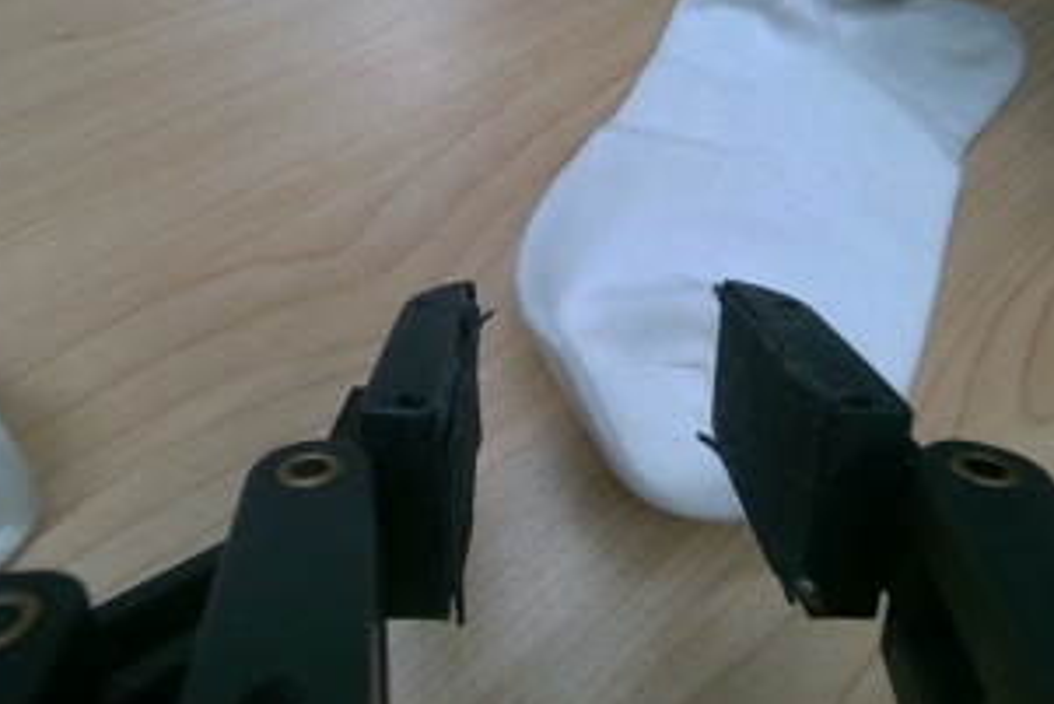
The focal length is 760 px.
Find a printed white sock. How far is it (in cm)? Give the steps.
Position in the image: (768, 169)
Opposite edges: (621, 113), (931, 317)
Size in the image = √((931 − 621)² + (317 − 113)²) = 371 px
Actual size ≈ 8.1 cm
Distance = focal length × actual size ÷ size in the image = 760 × 8.1 ÷ 371 = 16.6 cm
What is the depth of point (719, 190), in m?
0.17
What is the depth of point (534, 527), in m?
0.13
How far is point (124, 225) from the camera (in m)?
0.16
